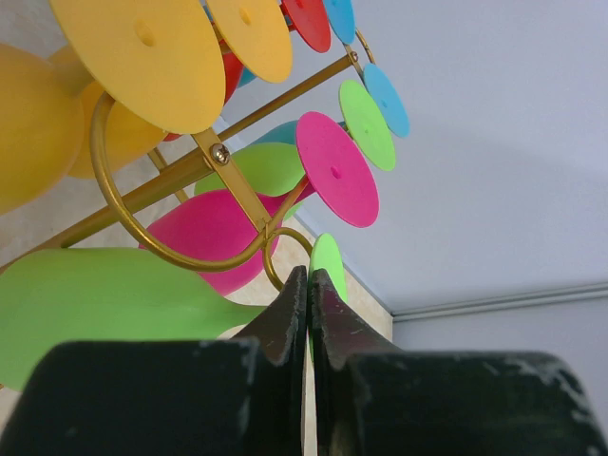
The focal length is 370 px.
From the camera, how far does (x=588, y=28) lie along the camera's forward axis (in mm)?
473

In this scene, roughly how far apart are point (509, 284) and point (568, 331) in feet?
0.537

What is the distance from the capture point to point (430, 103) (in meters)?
0.588

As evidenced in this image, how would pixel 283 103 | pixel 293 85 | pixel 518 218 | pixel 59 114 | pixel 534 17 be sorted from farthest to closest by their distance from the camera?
pixel 518 218
pixel 293 85
pixel 534 17
pixel 283 103
pixel 59 114

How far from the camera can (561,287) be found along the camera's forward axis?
0.940 metres

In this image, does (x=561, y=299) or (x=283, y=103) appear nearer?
(x=283, y=103)

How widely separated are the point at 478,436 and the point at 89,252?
0.206 meters

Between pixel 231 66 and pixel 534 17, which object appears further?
pixel 534 17

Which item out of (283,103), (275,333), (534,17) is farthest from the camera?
(534,17)

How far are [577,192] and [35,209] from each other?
2.797 ft

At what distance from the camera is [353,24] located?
0.337 meters

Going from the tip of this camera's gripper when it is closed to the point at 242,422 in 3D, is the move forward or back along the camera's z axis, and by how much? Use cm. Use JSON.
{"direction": "back", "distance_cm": 11.6}

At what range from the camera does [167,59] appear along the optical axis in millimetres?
133

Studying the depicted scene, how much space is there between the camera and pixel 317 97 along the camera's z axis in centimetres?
60.7

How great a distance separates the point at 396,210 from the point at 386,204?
0.094 ft

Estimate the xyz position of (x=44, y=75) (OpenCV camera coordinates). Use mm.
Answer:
(-117, -68, 163)

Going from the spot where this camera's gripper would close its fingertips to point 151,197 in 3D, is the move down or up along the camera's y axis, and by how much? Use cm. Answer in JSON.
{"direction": "up", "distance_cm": 3.4}

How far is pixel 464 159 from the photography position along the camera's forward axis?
667 millimetres

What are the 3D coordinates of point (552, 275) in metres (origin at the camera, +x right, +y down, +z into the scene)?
(0.601, 0.117, 0.906)

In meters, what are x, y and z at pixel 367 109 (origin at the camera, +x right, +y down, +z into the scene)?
(0.046, -0.093, 0.290)

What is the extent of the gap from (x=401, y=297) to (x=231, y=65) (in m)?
0.933

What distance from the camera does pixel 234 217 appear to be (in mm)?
248

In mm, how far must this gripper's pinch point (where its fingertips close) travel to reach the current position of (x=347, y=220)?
58

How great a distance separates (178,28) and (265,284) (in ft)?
1.822

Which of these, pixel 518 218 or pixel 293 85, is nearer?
pixel 293 85

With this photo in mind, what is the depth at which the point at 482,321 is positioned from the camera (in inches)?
39.89

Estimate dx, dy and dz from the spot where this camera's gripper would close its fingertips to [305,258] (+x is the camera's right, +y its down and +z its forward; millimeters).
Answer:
(-8, 45, 645)
